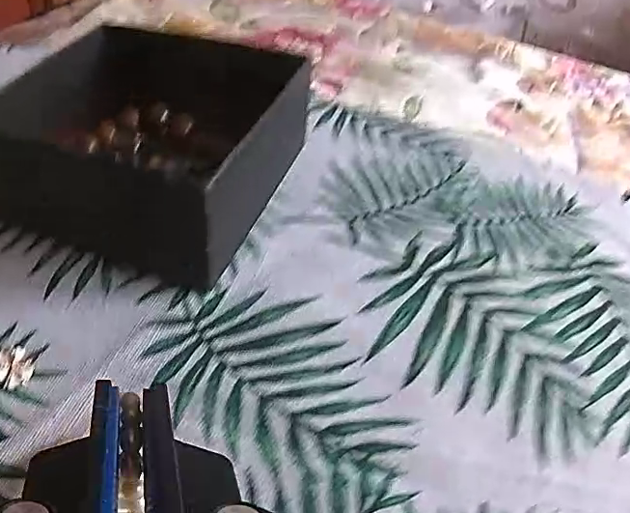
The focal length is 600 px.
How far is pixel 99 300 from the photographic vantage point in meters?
0.230

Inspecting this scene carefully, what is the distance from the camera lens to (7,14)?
3.791 ft

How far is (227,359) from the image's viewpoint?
0.715 feet

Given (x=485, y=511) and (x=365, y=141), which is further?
(x=365, y=141)

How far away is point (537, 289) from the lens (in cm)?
26.8

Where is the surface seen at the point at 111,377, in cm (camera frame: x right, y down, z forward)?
(-7.3, 4.5, 20.5)

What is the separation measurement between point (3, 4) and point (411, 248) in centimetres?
126.2

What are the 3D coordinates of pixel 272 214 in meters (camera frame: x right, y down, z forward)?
(-0.020, -0.020, 0.283)

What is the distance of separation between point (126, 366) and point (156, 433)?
0.117 meters

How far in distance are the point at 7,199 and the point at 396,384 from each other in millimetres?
187

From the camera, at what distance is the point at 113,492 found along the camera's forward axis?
0.082m

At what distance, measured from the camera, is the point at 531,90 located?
44.44 inches

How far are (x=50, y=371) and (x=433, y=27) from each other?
4.284ft

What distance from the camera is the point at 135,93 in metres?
0.323

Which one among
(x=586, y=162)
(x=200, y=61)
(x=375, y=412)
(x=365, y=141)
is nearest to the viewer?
(x=375, y=412)

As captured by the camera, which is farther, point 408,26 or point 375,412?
point 408,26

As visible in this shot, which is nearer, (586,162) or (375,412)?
(375,412)

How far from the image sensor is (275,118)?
256 millimetres

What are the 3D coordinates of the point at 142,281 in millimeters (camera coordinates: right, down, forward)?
(-72, 11, 242)

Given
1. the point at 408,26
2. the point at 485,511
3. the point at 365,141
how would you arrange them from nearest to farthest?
the point at 485,511 → the point at 365,141 → the point at 408,26

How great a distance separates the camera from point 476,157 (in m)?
0.345

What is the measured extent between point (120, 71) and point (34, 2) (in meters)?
1.187

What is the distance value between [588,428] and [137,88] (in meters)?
0.289
